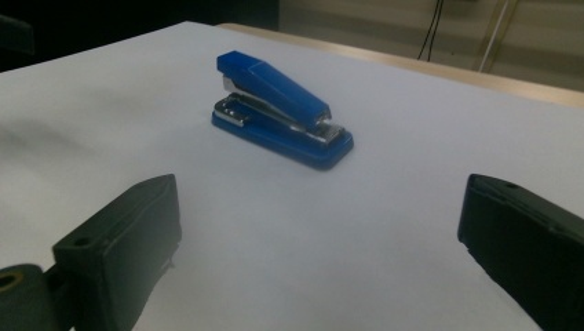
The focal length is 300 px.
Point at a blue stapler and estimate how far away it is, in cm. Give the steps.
Pixel: (270, 112)
Endpoints: (266, 146), (293, 81)
Span in the image = √((293 − 266)² + (146 − 81)²) = 70 px
Real span ≈ 5.7 cm
Depth = focal length × real span / span in the image = 300 × 5.7 / 70 = 24.4 cm
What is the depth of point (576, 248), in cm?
5.8
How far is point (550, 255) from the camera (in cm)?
6.2
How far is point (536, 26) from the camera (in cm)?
111.6
